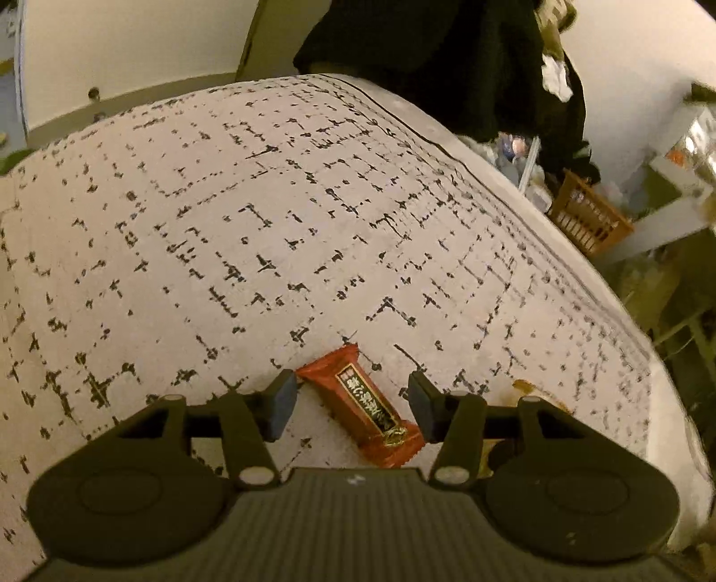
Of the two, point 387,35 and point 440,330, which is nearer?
point 440,330

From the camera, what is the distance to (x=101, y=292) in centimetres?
14.1

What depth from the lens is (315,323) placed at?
0.18 m

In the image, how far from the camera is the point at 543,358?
9.09 inches

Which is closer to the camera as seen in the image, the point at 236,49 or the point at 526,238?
the point at 526,238

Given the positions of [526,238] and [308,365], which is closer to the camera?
[308,365]

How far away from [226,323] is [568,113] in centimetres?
62.1

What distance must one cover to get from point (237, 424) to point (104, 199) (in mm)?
190

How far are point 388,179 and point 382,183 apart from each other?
11 millimetres

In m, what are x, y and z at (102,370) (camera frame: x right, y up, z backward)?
(-0.121, -0.035, -0.123)

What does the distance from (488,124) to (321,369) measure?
389 millimetres

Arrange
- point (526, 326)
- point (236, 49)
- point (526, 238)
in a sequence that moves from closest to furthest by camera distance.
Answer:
point (526, 326), point (526, 238), point (236, 49)

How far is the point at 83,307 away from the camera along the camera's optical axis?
0.13 meters

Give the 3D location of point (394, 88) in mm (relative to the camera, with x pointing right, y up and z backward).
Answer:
(55, 296, -401)

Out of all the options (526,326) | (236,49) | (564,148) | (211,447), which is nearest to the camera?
(211,447)

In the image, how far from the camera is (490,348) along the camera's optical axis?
0.21m

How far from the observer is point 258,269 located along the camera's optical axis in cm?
18.5

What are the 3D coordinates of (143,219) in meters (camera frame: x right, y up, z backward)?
(-0.132, 0.050, -0.174)

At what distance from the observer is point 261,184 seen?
22.0 centimetres

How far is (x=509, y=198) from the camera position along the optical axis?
352 mm

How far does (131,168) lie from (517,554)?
0.900 feet

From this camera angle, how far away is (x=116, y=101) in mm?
793

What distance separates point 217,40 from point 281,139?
122.0cm
